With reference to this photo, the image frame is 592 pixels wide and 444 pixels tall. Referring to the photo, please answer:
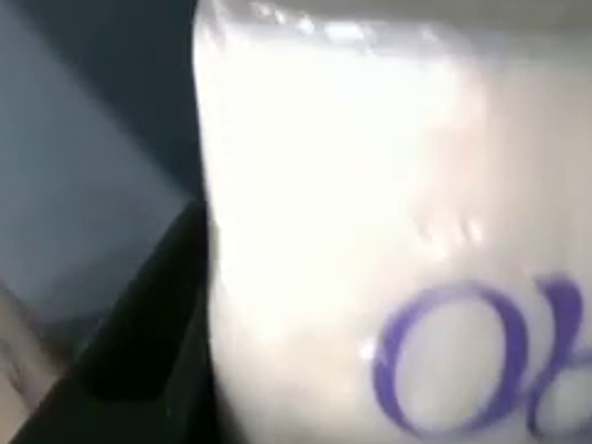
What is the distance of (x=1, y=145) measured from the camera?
39.3 cm

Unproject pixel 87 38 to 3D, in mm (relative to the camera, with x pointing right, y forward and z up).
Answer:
(-103, 431, 93)

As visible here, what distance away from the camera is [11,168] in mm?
384

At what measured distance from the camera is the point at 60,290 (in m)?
0.339

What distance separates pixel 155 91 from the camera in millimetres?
400

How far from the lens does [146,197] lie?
360mm

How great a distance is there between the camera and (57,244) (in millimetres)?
354

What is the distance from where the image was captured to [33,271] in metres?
0.348

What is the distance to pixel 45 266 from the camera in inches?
13.71

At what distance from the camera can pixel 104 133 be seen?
0.388 meters
